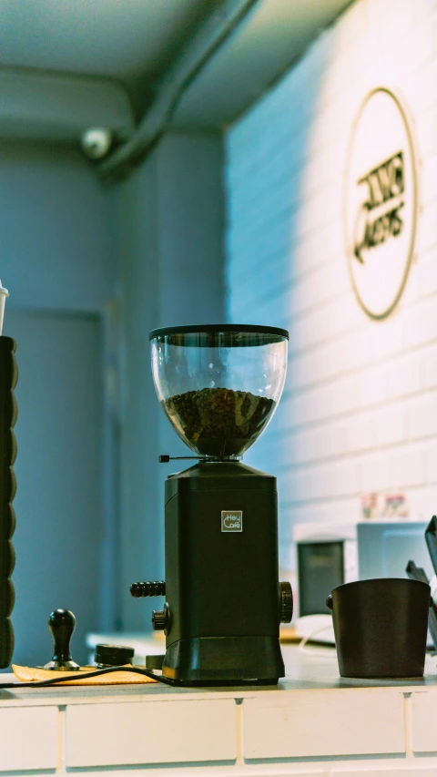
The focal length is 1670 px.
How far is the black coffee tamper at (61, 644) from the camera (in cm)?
226.8
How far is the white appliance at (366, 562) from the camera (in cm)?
334.9
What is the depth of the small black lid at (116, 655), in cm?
231.8
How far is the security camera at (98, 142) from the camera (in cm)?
634.8
